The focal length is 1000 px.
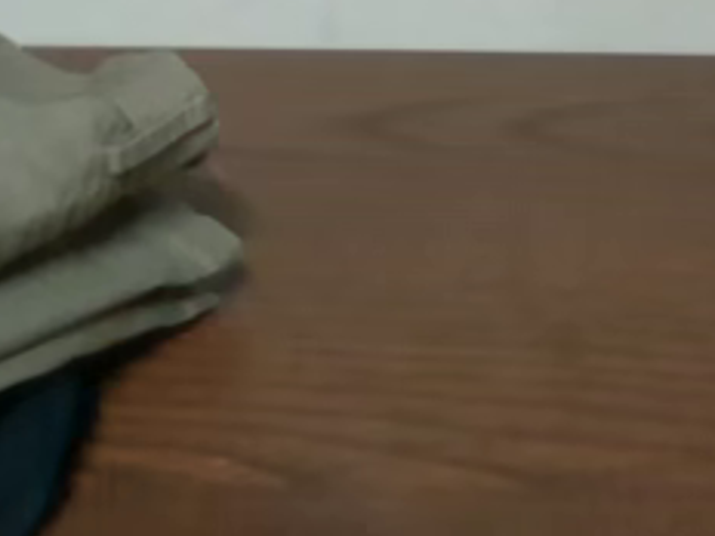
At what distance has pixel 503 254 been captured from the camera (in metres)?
0.42

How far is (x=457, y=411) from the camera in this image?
0.35 meters

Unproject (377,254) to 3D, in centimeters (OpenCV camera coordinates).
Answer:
(1.0, -0.6, 42.4)

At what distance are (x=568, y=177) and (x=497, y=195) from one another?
0.127 feet

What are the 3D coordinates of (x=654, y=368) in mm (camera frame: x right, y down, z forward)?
(109, 37, 359)

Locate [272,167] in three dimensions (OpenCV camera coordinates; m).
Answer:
(-0.039, -0.048, 0.485)

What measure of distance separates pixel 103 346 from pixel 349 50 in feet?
0.99

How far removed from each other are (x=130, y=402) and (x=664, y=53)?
0.38m

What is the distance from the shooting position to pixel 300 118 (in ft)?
1.73

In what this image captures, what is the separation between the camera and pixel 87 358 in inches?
13.76

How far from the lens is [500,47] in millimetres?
586

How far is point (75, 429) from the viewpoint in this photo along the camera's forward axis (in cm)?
34.2

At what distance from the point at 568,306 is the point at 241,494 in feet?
0.48

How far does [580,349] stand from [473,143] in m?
0.16

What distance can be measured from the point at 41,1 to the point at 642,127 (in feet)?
1.16

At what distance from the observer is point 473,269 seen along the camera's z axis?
413mm

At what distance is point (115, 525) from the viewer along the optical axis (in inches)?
12.40

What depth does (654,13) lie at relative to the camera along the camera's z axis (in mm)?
565
